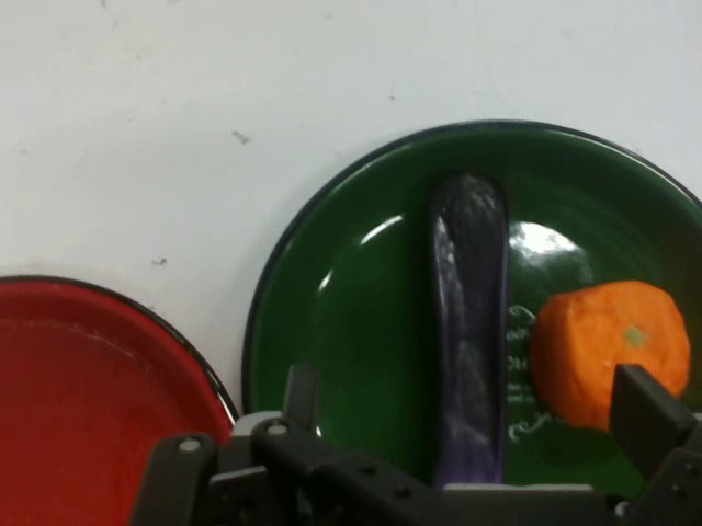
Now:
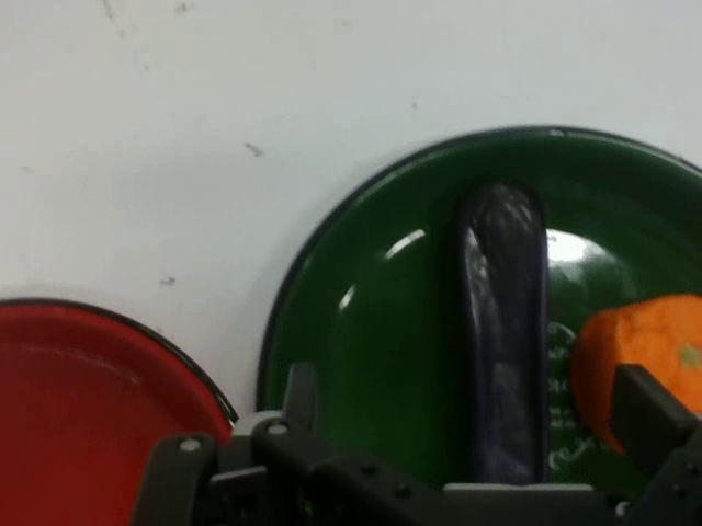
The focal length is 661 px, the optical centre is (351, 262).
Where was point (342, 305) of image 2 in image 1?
[321, 286]
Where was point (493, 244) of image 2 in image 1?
[460, 231]
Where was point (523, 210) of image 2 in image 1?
[488, 200]
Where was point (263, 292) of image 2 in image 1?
[248, 272]
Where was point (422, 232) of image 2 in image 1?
[398, 218]
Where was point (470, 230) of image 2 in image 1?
[439, 218]
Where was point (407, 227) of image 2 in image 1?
[382, 213]
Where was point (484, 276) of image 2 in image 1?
[451, 261]
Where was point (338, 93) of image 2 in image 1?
[321, 85]
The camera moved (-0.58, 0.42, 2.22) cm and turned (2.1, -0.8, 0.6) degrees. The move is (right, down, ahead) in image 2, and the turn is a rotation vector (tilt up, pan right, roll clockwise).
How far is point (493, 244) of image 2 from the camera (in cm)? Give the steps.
In image 1: (460, 231)
Lens distortion: small
Without the rotation = (460, 231) rotated by (-2.1, 0.8, -0.6) degrees = (469, 254)
Parallax in x = 469 - 493 = -24 px
Pixels from centre = 469 - 351 = 118 px
Depth = (focal length * move right - pixels from centre * move ahead) / parallax = (661 * (-0.58) - 118 * 2.22) / (-24) = (-383.38 - 261.96) / (-24) = -645.34 / (-24) = 26.9 cm
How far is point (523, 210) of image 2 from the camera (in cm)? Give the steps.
In image 1: (488, 200)
Lens distortion: small
Without the rotation = (488, 200) rotated by (-2.1, 0.8, -0.6) degrees = (497, 223)
Parallax in x = 497 - 523 = -26 px
Pixels from centre = 497 - 351 = 146 px
Depth = (focal length * move right - pixels from centre * move ahead) / parallax = (661 * (-0.58) - 146 * 2.22) / (-26) = (-383.38 - 324.12) / (-26) = -707.5 / (-26) = 27.2 cm
